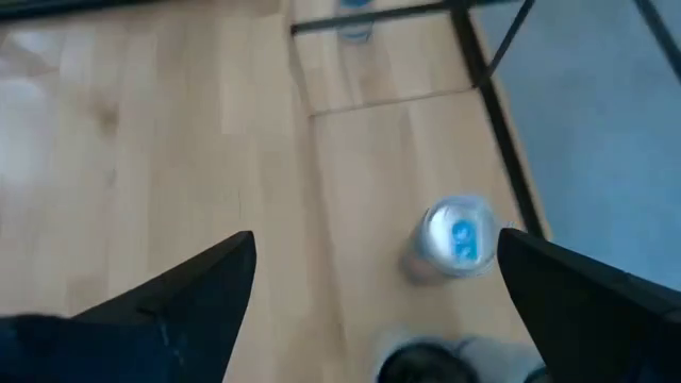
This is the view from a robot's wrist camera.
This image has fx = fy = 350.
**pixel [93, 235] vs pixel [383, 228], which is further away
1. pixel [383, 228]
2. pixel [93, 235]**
2. pixel [93, 235]

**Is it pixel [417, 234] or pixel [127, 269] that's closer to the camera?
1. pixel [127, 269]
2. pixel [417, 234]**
2. pixel [417, 234]

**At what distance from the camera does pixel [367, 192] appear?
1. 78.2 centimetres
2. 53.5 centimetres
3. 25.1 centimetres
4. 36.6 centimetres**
4. 36.6 centimetres

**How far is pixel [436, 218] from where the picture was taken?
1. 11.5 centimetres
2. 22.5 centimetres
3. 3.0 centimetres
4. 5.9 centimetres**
2. 22.5 centimetres

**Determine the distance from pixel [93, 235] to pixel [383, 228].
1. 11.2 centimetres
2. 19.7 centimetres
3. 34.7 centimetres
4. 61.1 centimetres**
3. 34.7 centimetres

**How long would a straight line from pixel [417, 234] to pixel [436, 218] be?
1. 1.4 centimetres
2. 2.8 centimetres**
2. 2.8 centimetres

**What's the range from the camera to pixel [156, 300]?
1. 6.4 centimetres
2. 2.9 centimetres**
1. 6.4 centimetres

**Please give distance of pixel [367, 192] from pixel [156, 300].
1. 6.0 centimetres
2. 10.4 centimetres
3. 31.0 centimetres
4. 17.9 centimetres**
3. 31.0 centimetres

